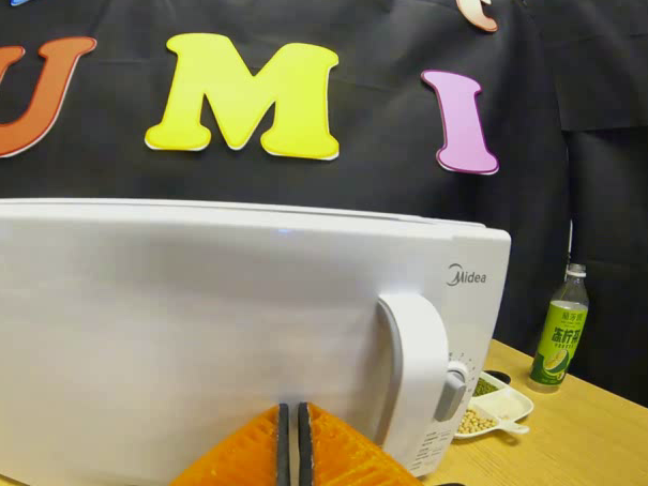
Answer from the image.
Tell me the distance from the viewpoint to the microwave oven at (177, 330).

12.5 centimeters

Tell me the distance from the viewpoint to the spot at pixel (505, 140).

70.6 centimeters

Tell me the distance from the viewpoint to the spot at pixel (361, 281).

14.6 centimeters

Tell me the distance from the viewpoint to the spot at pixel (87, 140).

43.7 centimeters

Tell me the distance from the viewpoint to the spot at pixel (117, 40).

43.4 centimeters

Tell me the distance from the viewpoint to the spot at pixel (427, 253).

15.7 centimeters

